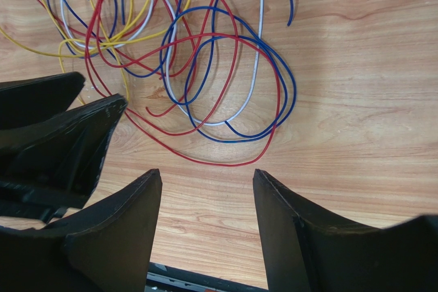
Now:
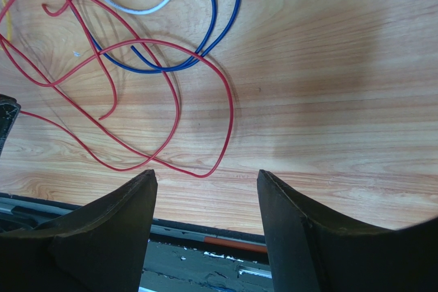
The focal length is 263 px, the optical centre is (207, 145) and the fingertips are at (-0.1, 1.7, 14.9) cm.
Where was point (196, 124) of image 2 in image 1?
[225, 196]
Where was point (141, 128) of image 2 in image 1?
[183, 193]
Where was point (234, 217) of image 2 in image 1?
[238, 269]
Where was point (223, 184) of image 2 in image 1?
[235, 241]
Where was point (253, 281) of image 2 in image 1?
out of view
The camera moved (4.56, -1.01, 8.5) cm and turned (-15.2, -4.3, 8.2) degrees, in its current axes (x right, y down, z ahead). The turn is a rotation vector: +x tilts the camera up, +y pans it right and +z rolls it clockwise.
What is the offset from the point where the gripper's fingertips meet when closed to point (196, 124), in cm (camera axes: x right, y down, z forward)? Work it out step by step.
In image 1: (225, 196)
Lens distortion: small
With the camera's turn undone = (225, 196) rotated by (15.2, 4.3, -8.2) degrees = (247, 121)
Disparity in x = 247 - 196 = 51 px
Pixels from centre = 247 - 207 = 40 px
Depth = (focal length * move right - pixels from centre * move ahead) / disparity = (263 * 4.56 - 40 * 8.5) / 51 = (1199.28 - 340) / 51 = 859.28 / 51 = 16.8 cm
Right of the camera = (x - centre x) * depth / focal length = (196 - 207) * 16.8 / 263 = -0.7 cm
Down from the camera = (y - centre y) * depth / focal length = (124 - 145) * 16.8 / 263 = -1.3 cm
From the fingertips = (right, down, depth) - fingertips = (-0.7, -1.3, 16.8) - (-0.1, 1.7, 14.9) = (-0.6, -3.0, 1.9) cm
Between the fingers? no
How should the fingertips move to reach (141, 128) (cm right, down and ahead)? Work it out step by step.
In image 1: (183, 193)
Lens distortion: small
With the camera's turn undone = (183, 193) rotated by (15.2, 4.3, -8.2) degrees = (205, 124)
Disparity in x = 205 - 141 = 64 px
Pixels from centre = 205 - 207 = -2 px
Depth = (focal length * move right - pixels from centre * move ahead) / disparity = (263 * 4.56 - (-2) * 8.5) / 64 = (1199.28 - (-17)) / 64 = 1216.28 / 64 = 19.0 cm
Right of the camera = (x - centre x) * depth / focal length = (141 - 207) * 19.0 / 263 = -4.8 cm
Down from the camera = (y - centre y) * depth / focal length = (128 - 145) * 19.0 / 263 = -1.2 cm
From the fingertips = (right, down, depth) - fingertips = (-4.8, -1.2, 19.0) - (-0.1, 1.7, 14.9) = (-4.7, -2.9, 4.1) cm
Between the fingers? no
